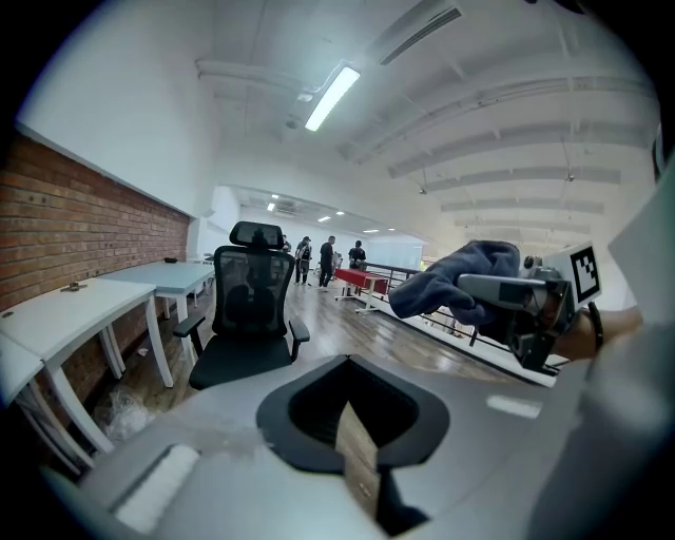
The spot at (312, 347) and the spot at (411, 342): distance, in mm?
1365 millimetres
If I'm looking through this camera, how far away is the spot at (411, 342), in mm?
2069 millimetres
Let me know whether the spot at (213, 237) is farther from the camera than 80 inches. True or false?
True
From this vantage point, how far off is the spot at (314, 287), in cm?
465.9 centimetres
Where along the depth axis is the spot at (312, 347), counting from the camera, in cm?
170.8 centimetres
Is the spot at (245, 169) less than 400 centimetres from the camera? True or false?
True
